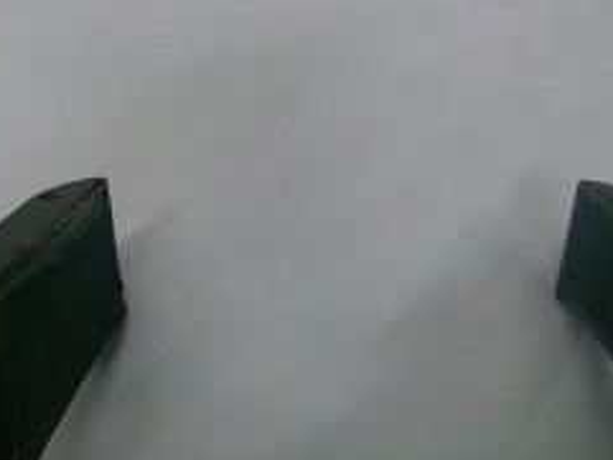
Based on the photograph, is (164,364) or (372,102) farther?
(372,102)

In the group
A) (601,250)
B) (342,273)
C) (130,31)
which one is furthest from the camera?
(130,31)

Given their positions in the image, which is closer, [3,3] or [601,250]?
[601,250]

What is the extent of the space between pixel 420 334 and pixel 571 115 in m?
0.061

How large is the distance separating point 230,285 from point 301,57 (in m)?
0.055

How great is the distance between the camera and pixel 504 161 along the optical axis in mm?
116

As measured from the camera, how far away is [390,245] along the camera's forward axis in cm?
10.8

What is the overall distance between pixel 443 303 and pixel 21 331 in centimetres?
7.1

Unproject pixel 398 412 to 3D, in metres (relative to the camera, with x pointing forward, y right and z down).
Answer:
(0.097, 0.016, 0.032)

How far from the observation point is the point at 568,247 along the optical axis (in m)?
0.092

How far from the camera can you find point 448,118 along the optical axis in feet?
0.392

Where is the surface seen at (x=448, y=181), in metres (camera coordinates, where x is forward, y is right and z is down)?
(0.114, 0.029, -0.010)

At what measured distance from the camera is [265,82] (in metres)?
0.122

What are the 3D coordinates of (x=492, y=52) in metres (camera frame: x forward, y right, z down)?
(0.127, 0.043, -0.041)

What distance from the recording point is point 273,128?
0.386ft

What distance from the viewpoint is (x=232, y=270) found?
10.6 cm

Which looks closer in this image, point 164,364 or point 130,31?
point 164,364

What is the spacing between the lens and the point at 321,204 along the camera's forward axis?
111 mm

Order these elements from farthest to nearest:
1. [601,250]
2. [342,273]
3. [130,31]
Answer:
[130,31] > [342,273] > [601,250]

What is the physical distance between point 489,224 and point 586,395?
35mm

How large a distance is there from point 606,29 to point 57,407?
139 mm

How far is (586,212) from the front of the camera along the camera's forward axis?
0.087 m
